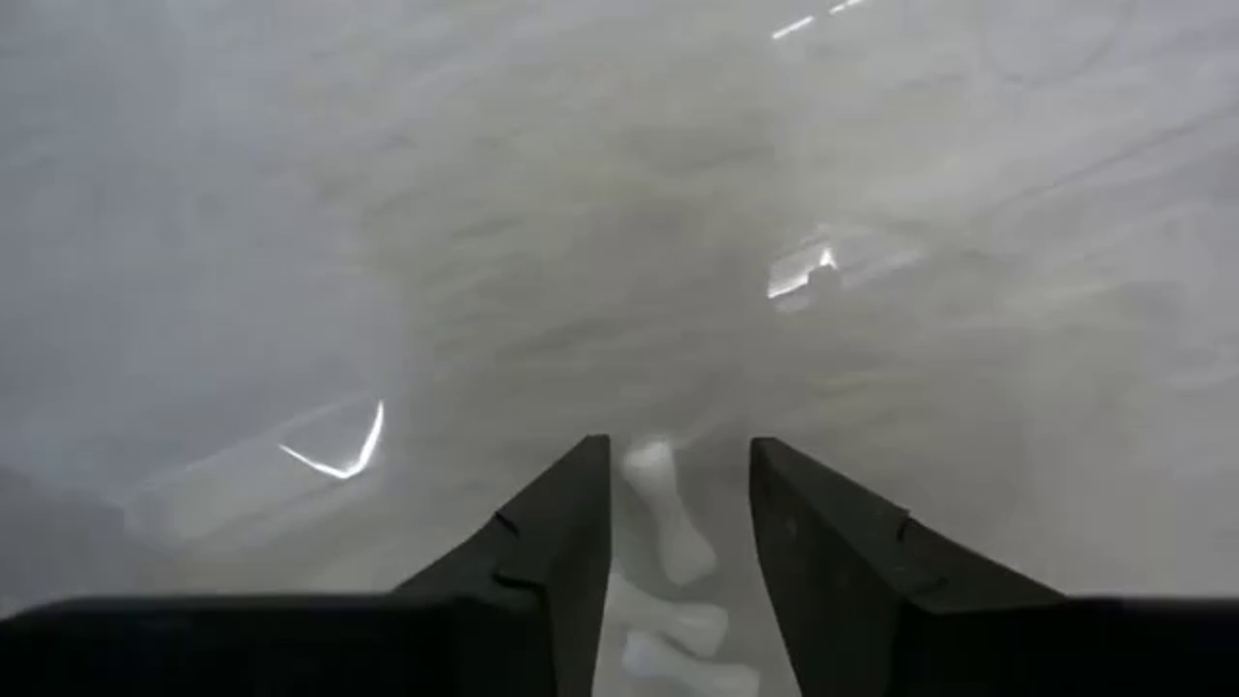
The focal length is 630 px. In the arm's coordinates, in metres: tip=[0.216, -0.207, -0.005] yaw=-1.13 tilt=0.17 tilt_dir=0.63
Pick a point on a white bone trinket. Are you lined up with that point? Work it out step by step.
White bone trinket: pixel (659, 521)
Going straight down, the gripper lands at: (682, 461)
Offset right in the picture ≈ -0.004 m
Offset up in the picture ≈ -0.011 m
Picture right, in the arm's axes = (cos(yaw), sin(yaw)) = (cos(-1.13), sin(-1.13)) = (0.427, -0.904)
Picture up, in the arm's axes = (-sin(yaw), cos(yaw)) = (0.904, 0.427)
Move = offset right × picture right + offset up × picture up = -0.004 × (0.427, -0.904) + (-0.011) × (0.904, 0.427) = (-0.012, -0.001) m
Goal = tip + move = (0.216, -0.207) + (-0.012, -0.001) = (0.204, -0.208) m
Length of the move = √((-0.012)² + (-0.001)²) = 0.012 m
Lined up (within 0.02 m)? 0.012 < 0.02, so yes
